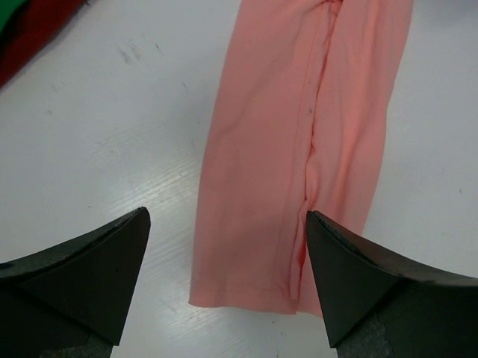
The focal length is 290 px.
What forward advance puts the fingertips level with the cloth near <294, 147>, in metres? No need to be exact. 0.17 m or so.
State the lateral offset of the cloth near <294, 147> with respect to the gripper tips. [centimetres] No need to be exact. That's 7 cm to the right.
